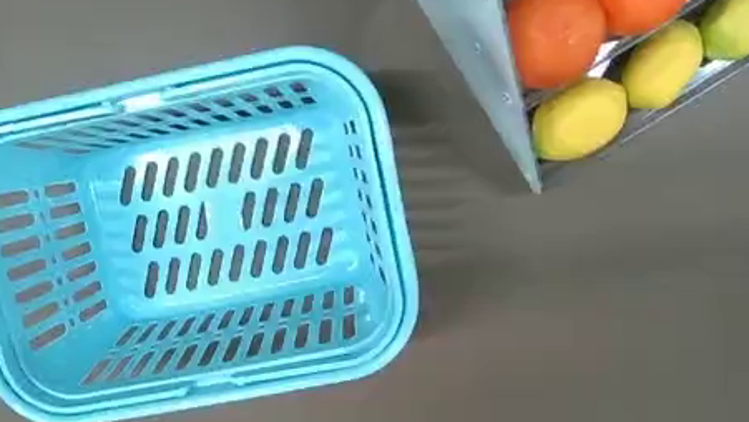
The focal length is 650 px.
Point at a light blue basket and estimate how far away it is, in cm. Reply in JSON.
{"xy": [178, 240], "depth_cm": 62.9}
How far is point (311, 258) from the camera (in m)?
0.626
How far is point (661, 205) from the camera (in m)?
0.606
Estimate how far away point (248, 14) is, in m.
0.591
